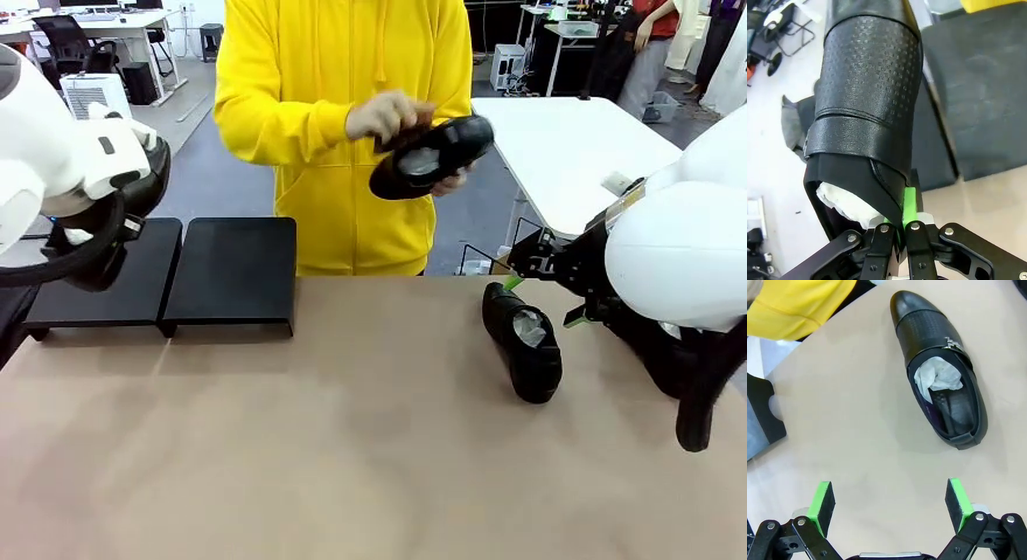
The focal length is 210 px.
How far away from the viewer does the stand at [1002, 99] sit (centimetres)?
27.6cm.
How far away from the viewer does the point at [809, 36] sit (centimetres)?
224.1cm.
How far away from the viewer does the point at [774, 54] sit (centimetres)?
252.0cm.
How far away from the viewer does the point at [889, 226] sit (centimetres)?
10.6cm.
